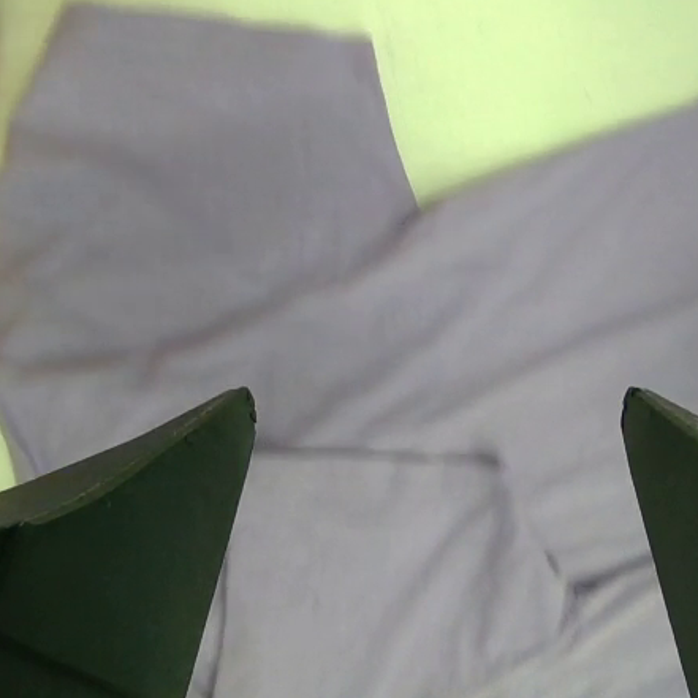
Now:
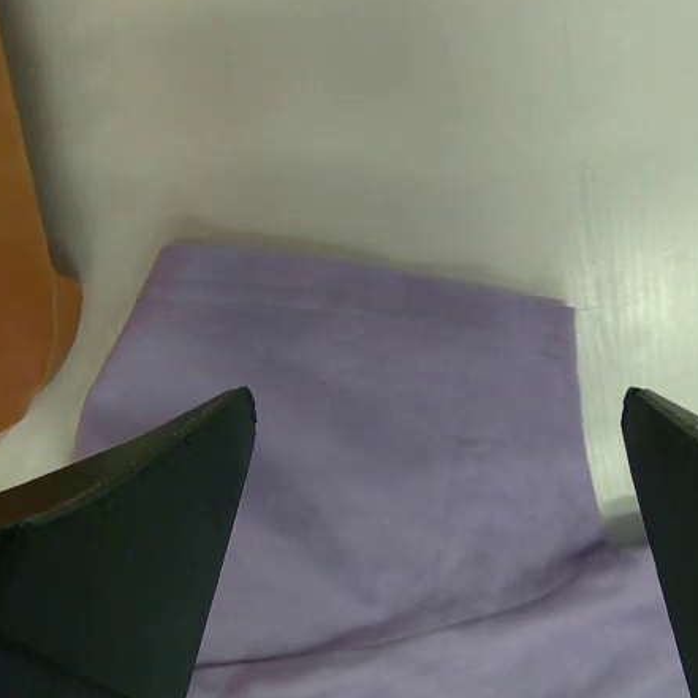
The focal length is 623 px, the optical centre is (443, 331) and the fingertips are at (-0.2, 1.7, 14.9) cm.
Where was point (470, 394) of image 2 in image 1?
[308, 109]
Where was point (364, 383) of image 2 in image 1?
[230, 105]
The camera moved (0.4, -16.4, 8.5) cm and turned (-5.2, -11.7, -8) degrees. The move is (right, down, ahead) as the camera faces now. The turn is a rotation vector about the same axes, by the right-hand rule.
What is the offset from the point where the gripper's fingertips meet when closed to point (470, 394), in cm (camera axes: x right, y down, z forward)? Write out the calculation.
In image 1: (308, 109)
Lens distortion: small
With the camera's turn undone = (308, 109) rotated by (5.2, 11.7, 8) degrees = (471, 39)
Disparity in y = 39 - 394 = -355 px
Pixels from centre = 39 - 331 = -292 px
Depth = (focal length · move down - pixels from centre · move ahead) / disparity = (623 · (-16.4) - (-292) · 8.5) / (-355) = (-10217.2 - (-2482)) / (-355) = -7735.2 / (-355) = 21.8 cm
Right of the camera = (x - centre x) · depth / focal length = (470 - 443) · 21.8 / 623 = 0.9 cm
Down from the camera = (y - centre y) · depth / focal length = (394 - 331) · 21.8 / 623 = 2.2 cm
Offset = (right, down, depth) - fingertips = (0.9, 2.2, 21.8) - (-0.2, 1.7, 14.9) = (1.1, 0.5, 6.9) cm
If I closed now, would that point be between the fingertips? no
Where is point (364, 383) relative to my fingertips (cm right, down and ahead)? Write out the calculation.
In image 1: (230, 105)
Lens distortion: small
With the camera's turn undone = (230, 105) rotated by (5.2, 11.7, 8) degrees = (395, 31)
Disparity in y = 31 - 383 = -352 px
Pixels from centre = 31 - 331 = -300 px
Depth = (focal length · move down - pixels from centre · move ahead) / disparity = (623 · (-16.4) - (-300) · 8.5) / (-352) = (-10217.2 - (-2550)) / (-352) = -7667.2 / (-352) = 21.8 cm
Right of the camera = (x - centre x) · depth / focal length = (364 - 443) · 21.8 / 623 = -2.8 cm
Down from the camera = (y - centre y) · depth / focal length = (383 - 331) · 21.8 / 623 = 1.8 cm
Offset = (right, down, depth) - fingertips = (-2.8, 1.8, 21.8) - (-0.2, 1.7, 14.9) = (-2.6, 0.1, 6.9) cm
If I closed now, would that point be between the fingertips? no
